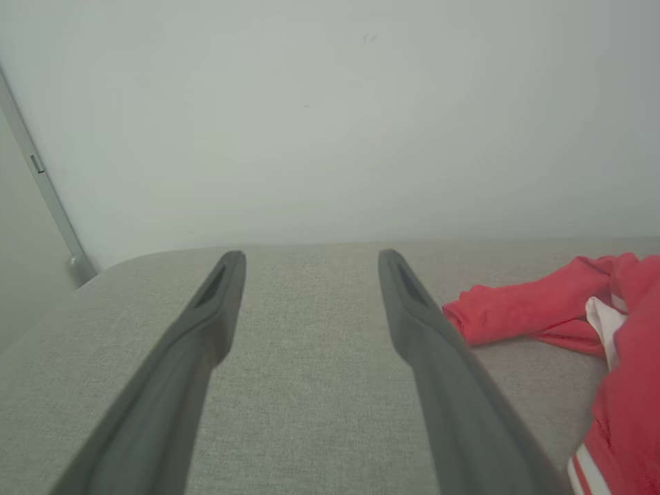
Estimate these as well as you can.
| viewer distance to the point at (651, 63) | 48cm |
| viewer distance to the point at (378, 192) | 62cm |
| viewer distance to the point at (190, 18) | 51cm |
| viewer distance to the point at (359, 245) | 45cm |
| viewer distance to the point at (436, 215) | 63cm |
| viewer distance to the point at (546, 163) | 57cm |
